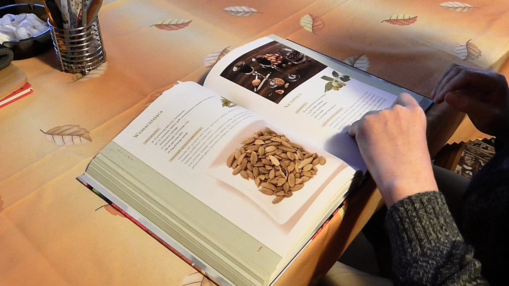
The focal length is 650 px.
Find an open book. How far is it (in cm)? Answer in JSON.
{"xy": [245, 158], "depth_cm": 81.9}
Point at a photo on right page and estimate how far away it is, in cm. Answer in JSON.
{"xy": [272, 70], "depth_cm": 97.9}
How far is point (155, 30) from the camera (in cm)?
112.2
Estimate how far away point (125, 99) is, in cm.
96.7
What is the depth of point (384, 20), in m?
1.18
